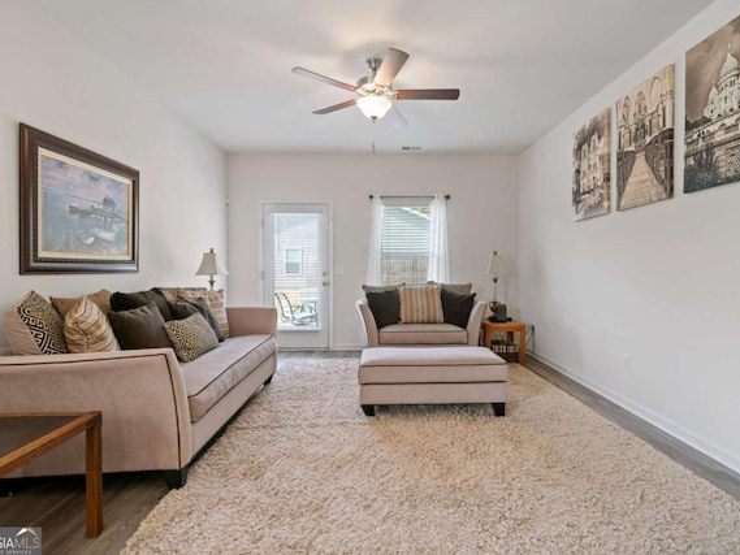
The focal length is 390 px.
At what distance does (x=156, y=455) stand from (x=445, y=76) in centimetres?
324

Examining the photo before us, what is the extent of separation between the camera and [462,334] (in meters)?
4.00

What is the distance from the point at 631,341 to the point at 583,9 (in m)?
2.31

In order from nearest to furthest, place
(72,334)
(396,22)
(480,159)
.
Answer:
(72,334), (396,22), (480,159)

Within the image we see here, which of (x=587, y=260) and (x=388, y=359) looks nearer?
(x=388, y=359)

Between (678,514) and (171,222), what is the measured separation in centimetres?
432

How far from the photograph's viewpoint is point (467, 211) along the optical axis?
5359mm

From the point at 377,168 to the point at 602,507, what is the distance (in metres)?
4.47

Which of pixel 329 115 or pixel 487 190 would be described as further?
pixel 487 190

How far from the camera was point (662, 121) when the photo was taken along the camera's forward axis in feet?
8.60

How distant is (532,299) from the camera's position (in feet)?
16.0

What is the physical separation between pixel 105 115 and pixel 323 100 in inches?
68.2

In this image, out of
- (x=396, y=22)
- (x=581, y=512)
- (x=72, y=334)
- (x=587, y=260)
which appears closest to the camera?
(x=581, y=512)

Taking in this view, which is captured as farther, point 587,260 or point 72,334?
point 587,260

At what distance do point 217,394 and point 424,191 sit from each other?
392 cm

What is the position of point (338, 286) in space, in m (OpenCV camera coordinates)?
(-0.42, 0.12, 5.37)

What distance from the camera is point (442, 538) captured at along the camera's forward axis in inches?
62.2

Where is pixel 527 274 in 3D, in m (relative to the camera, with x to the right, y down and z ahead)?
(2.05, -0.03, 5.08)

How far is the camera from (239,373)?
2693 millimetres

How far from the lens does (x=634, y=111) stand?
9.66 ft

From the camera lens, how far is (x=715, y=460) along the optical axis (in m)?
2.20

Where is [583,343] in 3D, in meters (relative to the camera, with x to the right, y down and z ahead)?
(2.02, 0.63, 3.68)

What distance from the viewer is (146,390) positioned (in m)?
1.87
